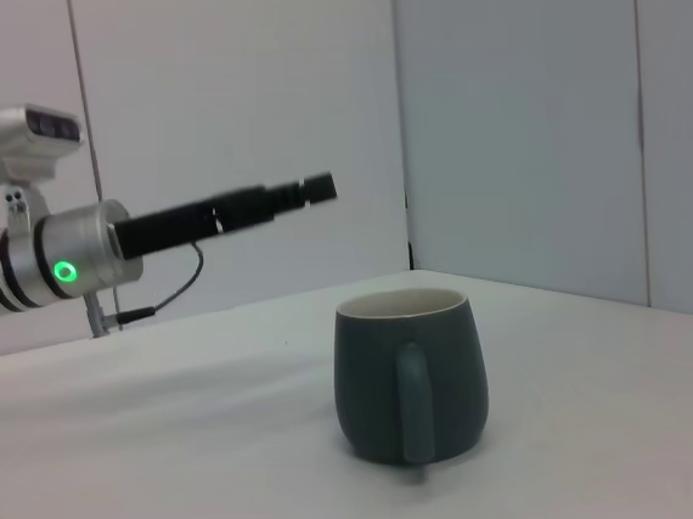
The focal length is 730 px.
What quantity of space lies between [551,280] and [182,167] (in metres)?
0.461

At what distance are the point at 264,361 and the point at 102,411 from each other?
15.2cm

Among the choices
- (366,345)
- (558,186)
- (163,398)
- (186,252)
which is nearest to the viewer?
(366,345)

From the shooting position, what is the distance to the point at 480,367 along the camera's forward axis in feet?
1.493

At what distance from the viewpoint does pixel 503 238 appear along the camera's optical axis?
0.899 meters

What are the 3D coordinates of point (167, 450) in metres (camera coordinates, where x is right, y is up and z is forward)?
(-0.119, -0.127, 0.497)

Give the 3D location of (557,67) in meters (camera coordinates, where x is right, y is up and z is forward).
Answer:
(0.221, 0.202, 0.771)

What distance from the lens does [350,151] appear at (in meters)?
1.016

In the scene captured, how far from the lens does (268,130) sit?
3.128 ft

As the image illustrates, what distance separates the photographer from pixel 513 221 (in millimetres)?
879

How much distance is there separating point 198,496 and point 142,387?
242 millimetres

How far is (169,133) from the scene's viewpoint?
2.933 feet

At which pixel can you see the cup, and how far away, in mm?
(411,374), 415 mm

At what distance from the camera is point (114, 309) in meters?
0.898

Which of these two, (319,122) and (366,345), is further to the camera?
(319,122)

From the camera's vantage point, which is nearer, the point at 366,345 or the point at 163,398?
the point at 366,345

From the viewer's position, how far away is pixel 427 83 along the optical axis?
973 mm

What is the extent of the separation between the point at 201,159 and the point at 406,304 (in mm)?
503
